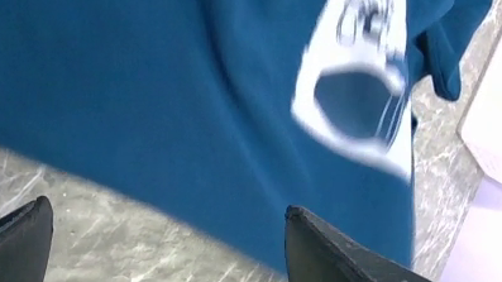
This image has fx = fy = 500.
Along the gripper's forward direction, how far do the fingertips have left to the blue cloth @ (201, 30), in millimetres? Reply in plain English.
Only counting the approach direction, the blue cloth @ (201, 30) is forward of the fingertip plane by 167 millimetres.
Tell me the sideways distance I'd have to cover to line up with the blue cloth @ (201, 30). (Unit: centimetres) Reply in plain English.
Compared with the fingertips, the blue cloth @ (201, 30) sits off to the side by 1.3 centimetres to the right.
